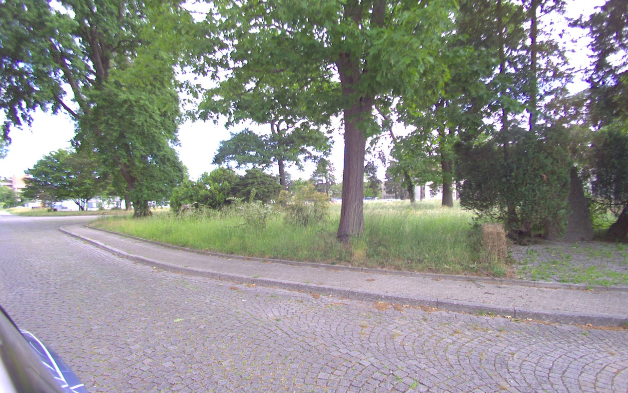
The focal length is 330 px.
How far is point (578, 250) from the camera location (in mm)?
8344

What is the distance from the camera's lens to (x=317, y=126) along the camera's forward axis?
946 centimetres

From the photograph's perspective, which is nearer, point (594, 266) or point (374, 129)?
point (374, 129)

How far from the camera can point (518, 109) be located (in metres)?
8.37

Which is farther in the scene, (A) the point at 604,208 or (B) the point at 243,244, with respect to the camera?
(A) the point at 604,208

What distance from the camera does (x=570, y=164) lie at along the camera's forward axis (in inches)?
358

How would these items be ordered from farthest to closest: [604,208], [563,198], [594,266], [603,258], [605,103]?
[604,208], [605,103], [563,198], [603,258], [594,266]

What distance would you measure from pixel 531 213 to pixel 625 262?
241cm

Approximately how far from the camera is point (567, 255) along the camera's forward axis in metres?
7.48

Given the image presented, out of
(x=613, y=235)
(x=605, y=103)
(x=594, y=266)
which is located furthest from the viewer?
(x=613, y=235)

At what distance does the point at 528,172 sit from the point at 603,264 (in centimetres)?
318

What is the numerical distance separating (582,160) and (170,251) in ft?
43.9

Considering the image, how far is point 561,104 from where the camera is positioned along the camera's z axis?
956cm

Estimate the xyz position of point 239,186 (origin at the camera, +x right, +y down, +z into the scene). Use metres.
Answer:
(-4.50, -0.54, 21.12)

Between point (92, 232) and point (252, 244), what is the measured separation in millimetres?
13917

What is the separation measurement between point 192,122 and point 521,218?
9.34m

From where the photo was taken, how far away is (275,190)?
20444 millimetres

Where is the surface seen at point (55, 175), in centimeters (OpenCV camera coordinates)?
(-4186, -314, 5390)

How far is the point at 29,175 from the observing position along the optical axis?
180ft

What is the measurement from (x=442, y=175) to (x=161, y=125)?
93.4 ft

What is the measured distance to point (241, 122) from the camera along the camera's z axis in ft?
22.7

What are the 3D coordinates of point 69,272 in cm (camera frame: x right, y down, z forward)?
(-552, 172, 752)
